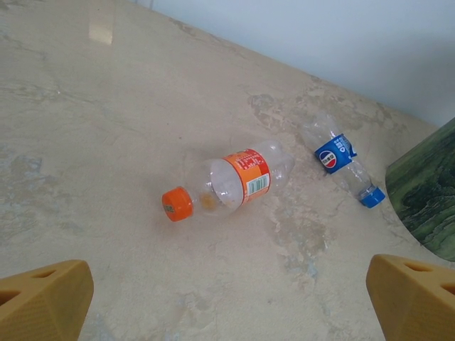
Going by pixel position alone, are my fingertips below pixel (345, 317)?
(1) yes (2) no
(2)
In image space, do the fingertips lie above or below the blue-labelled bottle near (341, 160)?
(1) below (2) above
(1)
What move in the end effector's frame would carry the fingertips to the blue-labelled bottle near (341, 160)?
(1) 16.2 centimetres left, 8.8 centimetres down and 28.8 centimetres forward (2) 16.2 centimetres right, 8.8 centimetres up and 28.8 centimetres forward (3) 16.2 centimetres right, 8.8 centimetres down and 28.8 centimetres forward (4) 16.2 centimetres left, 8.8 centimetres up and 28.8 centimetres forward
(3)
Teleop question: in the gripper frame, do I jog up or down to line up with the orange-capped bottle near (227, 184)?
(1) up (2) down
(2)
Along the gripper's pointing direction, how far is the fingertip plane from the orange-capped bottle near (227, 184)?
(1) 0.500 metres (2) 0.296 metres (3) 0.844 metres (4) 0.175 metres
(4)
